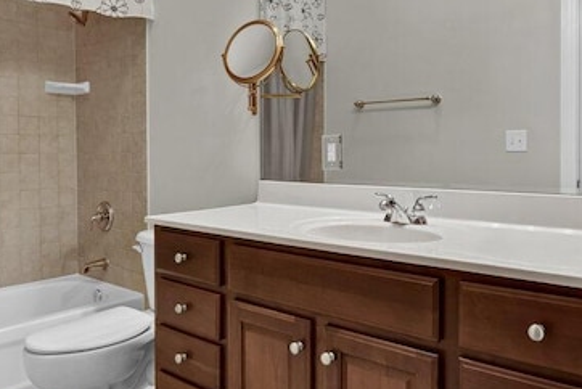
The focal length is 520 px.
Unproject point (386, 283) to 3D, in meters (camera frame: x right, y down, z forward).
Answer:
(0.21, 0.19, 1.14)

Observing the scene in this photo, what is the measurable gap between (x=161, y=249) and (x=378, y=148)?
2.61ft

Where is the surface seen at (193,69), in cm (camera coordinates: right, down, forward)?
(-43, -57, 240)

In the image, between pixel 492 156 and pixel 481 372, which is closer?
pixel 481 372

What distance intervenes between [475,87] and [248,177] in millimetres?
1022

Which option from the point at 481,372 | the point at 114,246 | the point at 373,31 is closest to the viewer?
the point at 481,372

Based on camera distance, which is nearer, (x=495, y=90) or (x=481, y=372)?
(x=481, y=372)

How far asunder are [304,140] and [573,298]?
1.28m

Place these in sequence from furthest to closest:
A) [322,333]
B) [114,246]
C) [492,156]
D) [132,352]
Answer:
[114,246] > [132,352] > [492,156] > [322,333]

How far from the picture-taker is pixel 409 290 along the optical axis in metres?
1.10

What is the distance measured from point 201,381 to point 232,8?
4.78 feet

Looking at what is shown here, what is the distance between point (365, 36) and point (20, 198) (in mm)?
2268

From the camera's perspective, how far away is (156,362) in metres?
1.81

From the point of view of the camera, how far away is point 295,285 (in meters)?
1.33

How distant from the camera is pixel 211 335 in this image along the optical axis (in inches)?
62.1

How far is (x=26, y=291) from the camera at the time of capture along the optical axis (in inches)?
122

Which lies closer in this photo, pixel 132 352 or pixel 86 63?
pixel 132 352

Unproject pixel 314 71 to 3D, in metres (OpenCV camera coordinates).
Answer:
(0.09, -0.47, 1.98)

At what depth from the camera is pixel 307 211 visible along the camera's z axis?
189cm

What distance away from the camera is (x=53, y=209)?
3231mm

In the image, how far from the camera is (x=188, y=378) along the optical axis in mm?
1673

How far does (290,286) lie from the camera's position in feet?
4.42

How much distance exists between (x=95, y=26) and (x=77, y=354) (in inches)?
74.4
